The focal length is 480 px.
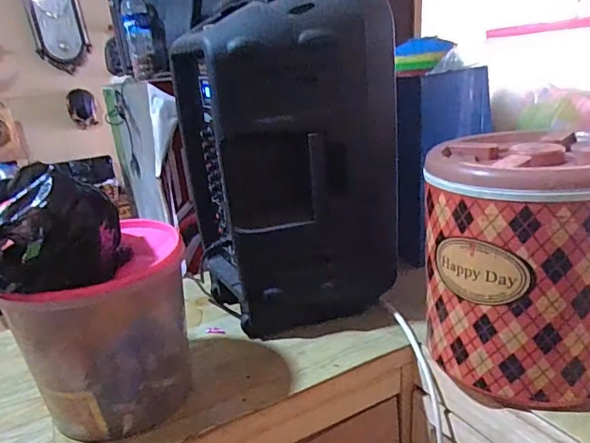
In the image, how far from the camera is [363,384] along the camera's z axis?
0.76 metres

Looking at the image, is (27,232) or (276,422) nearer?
(27,232)

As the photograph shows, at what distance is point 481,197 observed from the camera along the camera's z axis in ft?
1.88

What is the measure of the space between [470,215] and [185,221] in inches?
34.65

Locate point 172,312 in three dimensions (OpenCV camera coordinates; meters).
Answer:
(-0.178, 0.133, 0.678)

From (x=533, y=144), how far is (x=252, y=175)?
412 mm

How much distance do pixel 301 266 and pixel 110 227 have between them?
0.33 m

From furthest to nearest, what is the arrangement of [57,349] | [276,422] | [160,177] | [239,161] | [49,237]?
[160,177], [239,161], [276,422], [57,349], [49,237]

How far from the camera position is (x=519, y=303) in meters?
0.58

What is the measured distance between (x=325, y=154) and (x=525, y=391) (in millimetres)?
437

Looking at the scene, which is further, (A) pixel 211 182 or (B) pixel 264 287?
(A) pixel 211 182

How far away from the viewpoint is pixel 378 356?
770 mm

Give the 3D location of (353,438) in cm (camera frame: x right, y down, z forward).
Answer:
(9.6, 35.9, 77.0)

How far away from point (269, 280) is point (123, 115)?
3.042ft

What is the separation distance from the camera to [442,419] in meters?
0.76

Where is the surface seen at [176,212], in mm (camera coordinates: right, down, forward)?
(-328, -24, 1308)

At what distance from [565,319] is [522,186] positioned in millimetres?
168

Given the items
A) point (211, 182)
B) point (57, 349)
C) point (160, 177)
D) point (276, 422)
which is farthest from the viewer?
point (160, 177)

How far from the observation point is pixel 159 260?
63.9 cm

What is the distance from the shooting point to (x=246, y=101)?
749mm

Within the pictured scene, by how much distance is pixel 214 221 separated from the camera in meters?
0.96

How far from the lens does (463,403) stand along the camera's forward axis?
728 millimetres

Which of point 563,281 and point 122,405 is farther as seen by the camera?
point 122,405
